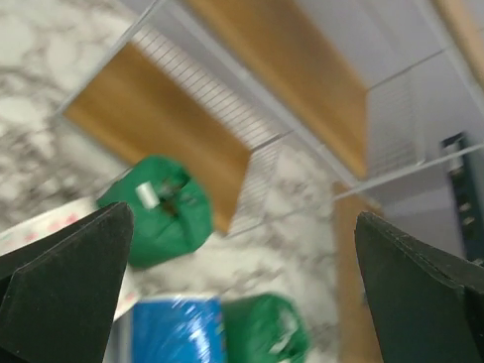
Centering the tool tip on the green-wrapped paper towel roll @ (170, 205) calls for a sideways translation of 8.6 cm to the left.
Horizontally, the blue roll @ (172, 352) is offset from the gripper to the left.
The blue roll @ (172, 352) sits 38.5 cm from the camera.
By my estimate, the green-wrapped paper towel roll @ (170, 205) is 42.2 cm from the camera.
